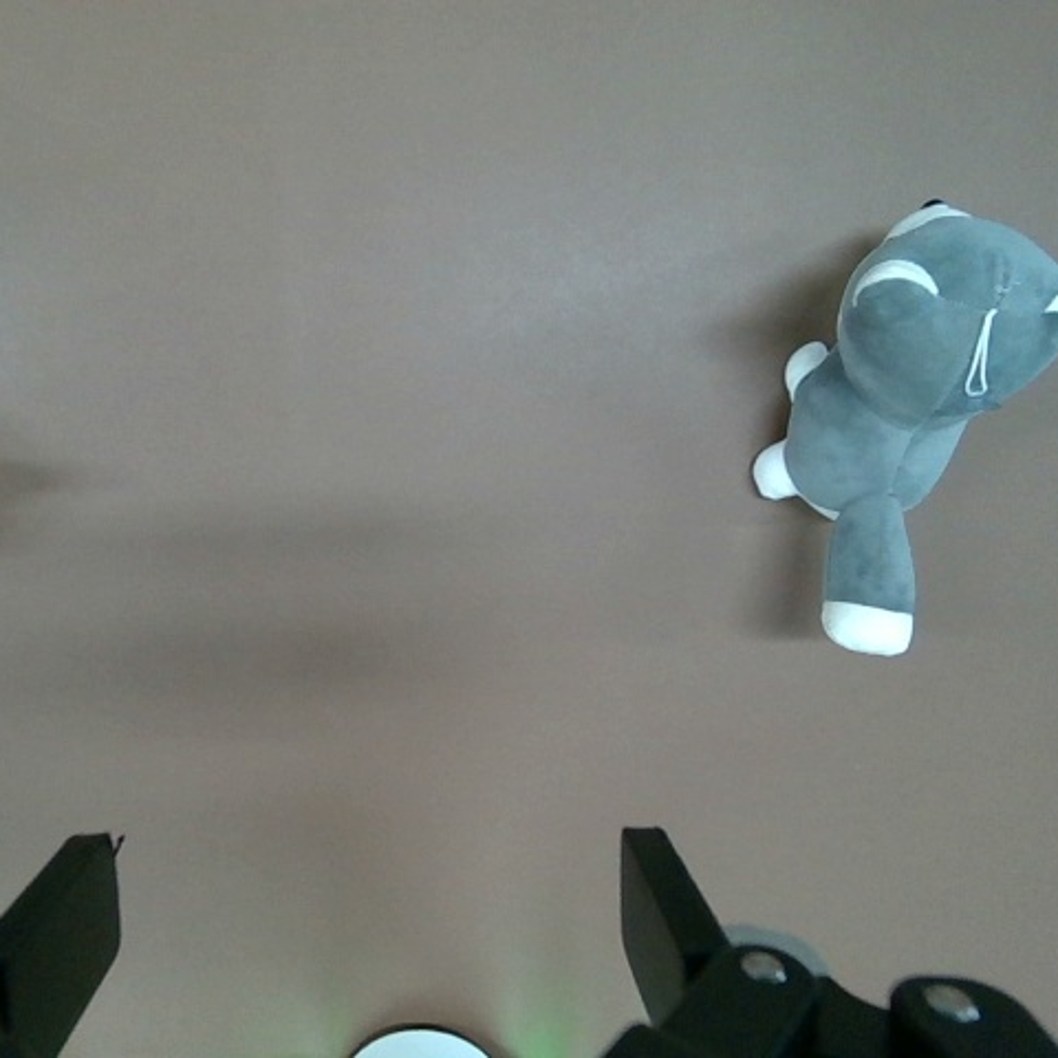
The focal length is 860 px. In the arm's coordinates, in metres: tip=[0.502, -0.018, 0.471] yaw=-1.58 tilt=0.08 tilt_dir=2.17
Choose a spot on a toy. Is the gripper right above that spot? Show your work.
Toy: pixel (957, 309)
Spot straight below the gripper: (446, 509)
Offset right in the image ≈ 0.279 m
Offset up in the image ≈ 0.127 m
Image right, in the arm's axes = (cos(yaw), sin(yaw)) = (cos(-1.58), sin(-1.58)) = (-0.009, -1.000)
Image up, in the arm's axes = (-sin(yaw), cos(yaw)) = (1.000, -0.009)
Move = offset right * image right + offset up * image up = 0.279 * (-0.009, -1.000) + 0.127 * (1.000, -0.009) = (0.124, -0.280) m
New position = tip + move = (0.502, -0.018) + (0.124, -0.280) = (0.626, -0.298) m
Distance to move = sqrt(0.124^2 + (-0.280)^2) = 0.306 m
Lined up (within 0.02 m)? 0.306 >= 0.02, so no
